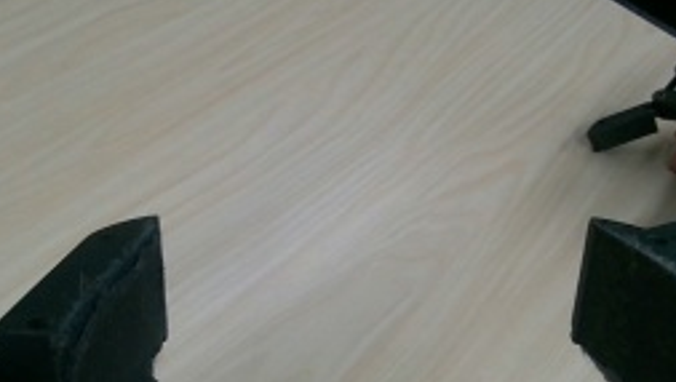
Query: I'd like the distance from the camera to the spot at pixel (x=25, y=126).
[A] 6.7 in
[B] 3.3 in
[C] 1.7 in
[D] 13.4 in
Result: D
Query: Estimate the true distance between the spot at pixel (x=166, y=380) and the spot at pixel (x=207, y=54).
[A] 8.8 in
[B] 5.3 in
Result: A
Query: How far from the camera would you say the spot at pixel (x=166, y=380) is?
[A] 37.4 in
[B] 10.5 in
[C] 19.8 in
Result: B
